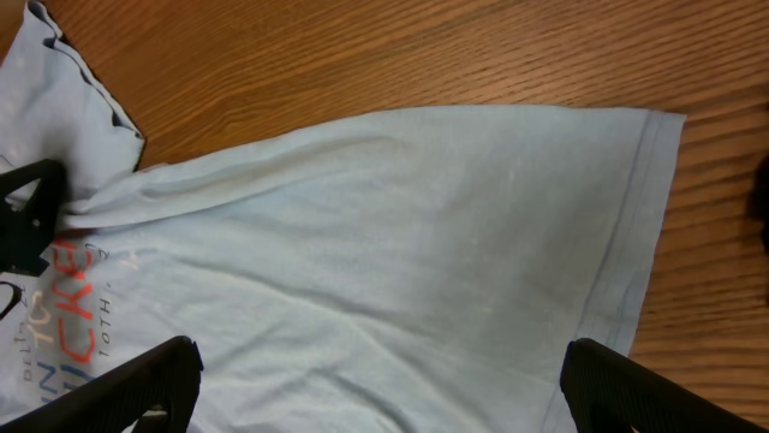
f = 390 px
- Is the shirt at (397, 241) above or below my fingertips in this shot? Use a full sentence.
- In the shot, the shirt at (397, 241) is above the fingertips.
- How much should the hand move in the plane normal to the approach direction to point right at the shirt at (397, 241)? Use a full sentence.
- In the gripper's own frame, pointing the fingers straight at the shirt at (397, 241) calls for a shift of 1.0 centimeters right and 5.4 centimeters down.
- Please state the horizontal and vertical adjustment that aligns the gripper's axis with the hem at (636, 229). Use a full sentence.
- In the gripper's frame, pointing the fingers straight at the hem at (636, 229) calls for a shift of 13.8 centimeters right and 2.3 centimeters down.
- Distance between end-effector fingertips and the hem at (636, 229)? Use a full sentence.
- The Euclidean distance from the gripper fingertips to the hem at (636, 229) is 18.2 centimeters.
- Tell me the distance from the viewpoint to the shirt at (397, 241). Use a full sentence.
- By my estimate, the shirt at (397, 241) is 26.2 centimeters from the camera.
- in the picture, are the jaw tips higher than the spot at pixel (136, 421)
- Yes.
